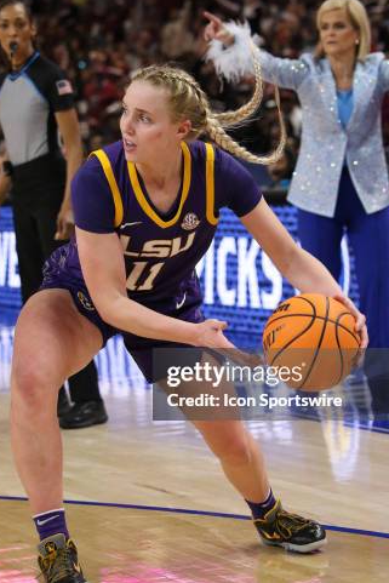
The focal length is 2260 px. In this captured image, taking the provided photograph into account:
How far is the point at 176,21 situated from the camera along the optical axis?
3166 centimetres

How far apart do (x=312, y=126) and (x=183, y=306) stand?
403 centimetres

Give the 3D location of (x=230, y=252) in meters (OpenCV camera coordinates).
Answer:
(0.26, -0.28, 16.26)

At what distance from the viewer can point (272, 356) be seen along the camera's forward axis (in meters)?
6.54

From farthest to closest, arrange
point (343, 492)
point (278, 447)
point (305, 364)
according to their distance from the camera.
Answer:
point (278, 447), point (343, 492), point (305, 364)

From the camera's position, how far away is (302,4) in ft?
92.9

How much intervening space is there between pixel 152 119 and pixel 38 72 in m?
4.67

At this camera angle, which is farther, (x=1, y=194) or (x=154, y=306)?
(x=1, y=194)

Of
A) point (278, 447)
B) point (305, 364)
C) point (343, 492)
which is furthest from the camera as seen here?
point (278, 447)

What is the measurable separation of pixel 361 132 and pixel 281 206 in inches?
200

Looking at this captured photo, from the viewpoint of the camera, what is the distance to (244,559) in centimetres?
681

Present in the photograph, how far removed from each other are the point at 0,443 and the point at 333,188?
6.40ft

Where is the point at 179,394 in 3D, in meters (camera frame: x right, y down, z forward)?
(-0.04, 0.31, 6.82)

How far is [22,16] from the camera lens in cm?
1077

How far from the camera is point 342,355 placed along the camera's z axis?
6.52 m

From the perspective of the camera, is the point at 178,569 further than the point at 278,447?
No

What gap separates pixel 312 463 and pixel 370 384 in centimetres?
330

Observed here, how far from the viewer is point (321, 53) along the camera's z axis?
35.7ft

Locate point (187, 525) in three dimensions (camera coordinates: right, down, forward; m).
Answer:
(-0.02, 0.78, 7.53)

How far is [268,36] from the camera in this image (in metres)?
27.7

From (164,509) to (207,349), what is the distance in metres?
1.21

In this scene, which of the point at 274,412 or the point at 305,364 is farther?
the point at 274,412

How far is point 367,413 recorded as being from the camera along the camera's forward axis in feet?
36.7
